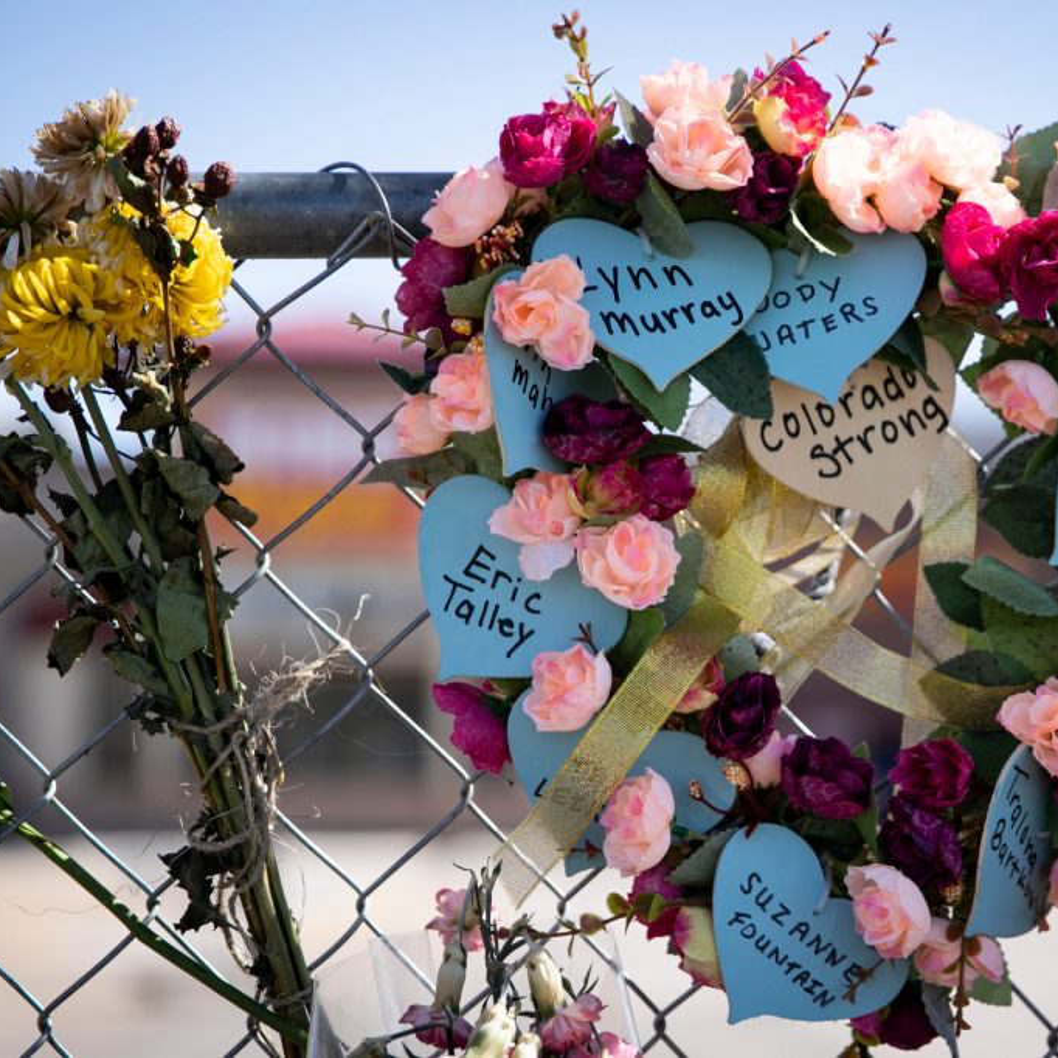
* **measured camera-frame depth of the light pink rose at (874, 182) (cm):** 79.4
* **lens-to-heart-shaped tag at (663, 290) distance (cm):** 79.3
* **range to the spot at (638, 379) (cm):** 78.8
